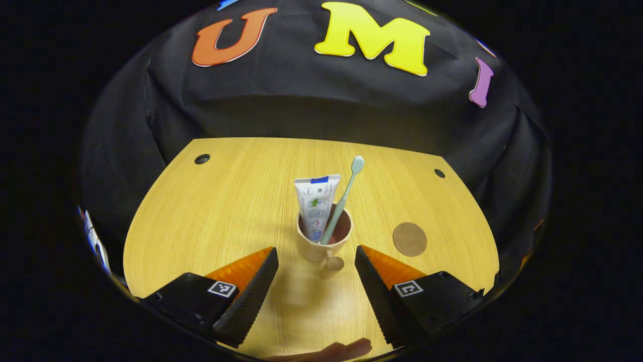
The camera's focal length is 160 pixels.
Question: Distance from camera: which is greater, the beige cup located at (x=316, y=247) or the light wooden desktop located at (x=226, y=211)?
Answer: the light wooden desktop

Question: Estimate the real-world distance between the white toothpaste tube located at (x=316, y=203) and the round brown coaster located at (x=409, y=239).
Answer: 271 mm

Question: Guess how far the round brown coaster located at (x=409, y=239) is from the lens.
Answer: 305 mm

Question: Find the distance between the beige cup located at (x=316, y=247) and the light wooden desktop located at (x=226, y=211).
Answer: 233 mm

